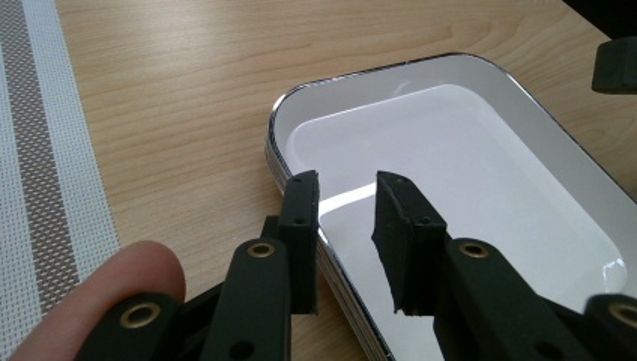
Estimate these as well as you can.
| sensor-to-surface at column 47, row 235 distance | 12 centimetres. |
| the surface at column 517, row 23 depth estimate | 31 centimetres. |
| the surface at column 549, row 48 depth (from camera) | 29 centimetres. |
